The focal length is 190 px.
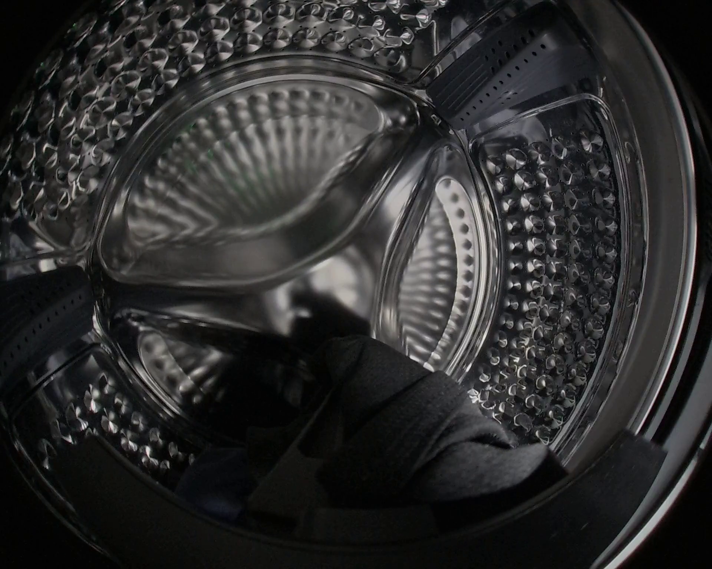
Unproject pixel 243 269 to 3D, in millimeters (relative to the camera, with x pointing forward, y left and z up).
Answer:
(144, 92, 11)

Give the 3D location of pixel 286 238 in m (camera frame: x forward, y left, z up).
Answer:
(0.150, 0.057, 0.037)

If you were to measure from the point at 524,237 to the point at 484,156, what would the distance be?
0.118 m

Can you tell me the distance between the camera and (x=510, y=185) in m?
0.186

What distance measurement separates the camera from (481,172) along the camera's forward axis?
0.679 feet

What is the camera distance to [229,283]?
144mm

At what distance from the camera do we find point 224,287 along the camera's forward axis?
144mm

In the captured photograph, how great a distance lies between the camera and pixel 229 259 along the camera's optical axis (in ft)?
0.463

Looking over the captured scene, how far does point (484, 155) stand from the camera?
0.625 feet

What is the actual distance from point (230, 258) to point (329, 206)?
0.312 feet

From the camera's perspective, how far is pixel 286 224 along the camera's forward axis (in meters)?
0.150

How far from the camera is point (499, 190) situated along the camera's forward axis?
0.202 m

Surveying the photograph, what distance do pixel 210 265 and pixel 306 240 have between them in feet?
0.285

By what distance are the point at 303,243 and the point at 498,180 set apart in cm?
25.4

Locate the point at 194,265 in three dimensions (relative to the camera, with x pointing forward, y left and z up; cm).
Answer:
(13.6, 14.0, 1.6)

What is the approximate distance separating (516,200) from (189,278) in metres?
0.371

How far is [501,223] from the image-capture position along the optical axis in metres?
0.222
